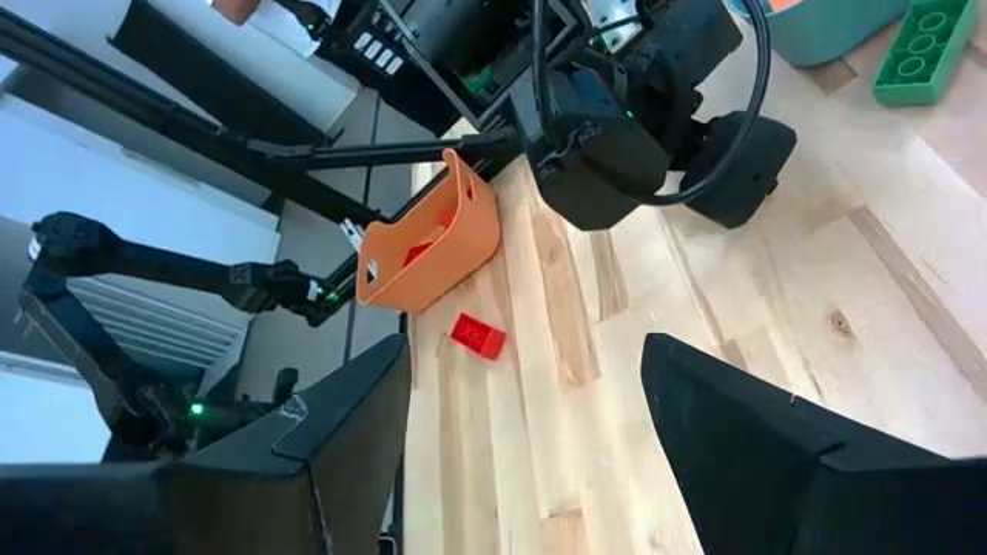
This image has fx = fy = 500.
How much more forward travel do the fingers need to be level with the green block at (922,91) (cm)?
About 23.0 centimetres
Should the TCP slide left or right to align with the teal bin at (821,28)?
Right
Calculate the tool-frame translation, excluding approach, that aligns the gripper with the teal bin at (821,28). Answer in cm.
21.7 centimetres right, 9.4 centimetres up
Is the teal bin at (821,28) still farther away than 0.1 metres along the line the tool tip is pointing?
Yes
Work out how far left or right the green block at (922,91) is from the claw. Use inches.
10.1 inches right
